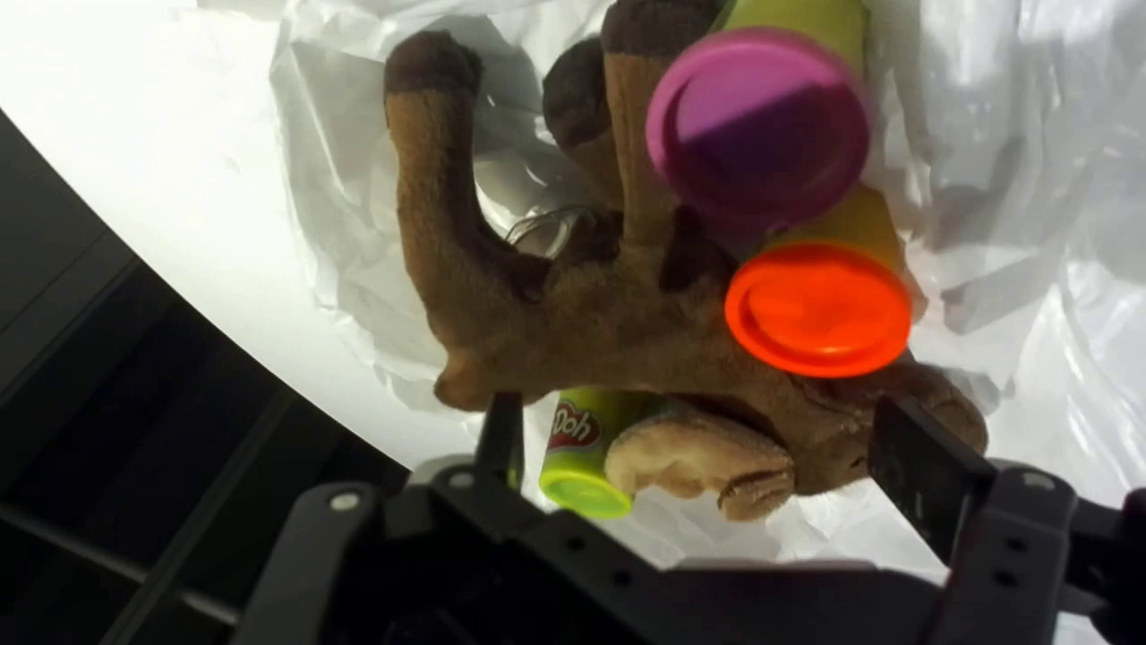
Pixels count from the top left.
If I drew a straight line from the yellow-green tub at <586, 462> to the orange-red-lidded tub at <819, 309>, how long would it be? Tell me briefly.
approx 0.100 meters

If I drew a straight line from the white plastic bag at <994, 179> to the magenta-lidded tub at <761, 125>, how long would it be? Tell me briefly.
approx 0.062 meters

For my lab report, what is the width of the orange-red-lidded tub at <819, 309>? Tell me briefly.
Maybe 0.048 meters.

